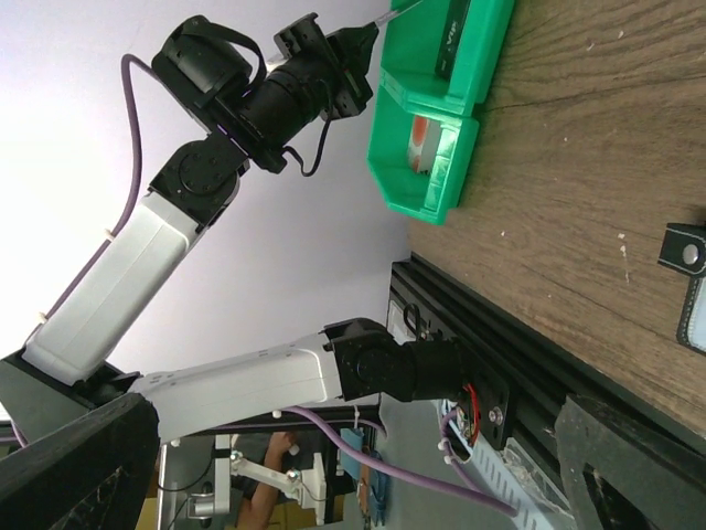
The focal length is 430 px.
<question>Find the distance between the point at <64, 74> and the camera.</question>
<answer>58.8 centimeters</answer>
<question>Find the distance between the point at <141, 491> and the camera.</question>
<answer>8.9 centimeters</answer>
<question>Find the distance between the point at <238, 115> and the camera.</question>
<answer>37.3 centimeters</answer>
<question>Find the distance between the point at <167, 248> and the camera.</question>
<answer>37.2 centimeters</answer>
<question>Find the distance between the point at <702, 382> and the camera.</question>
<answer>21.8 centimeters</answer>
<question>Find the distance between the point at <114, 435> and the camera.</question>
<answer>7.9 centimeters</answer>
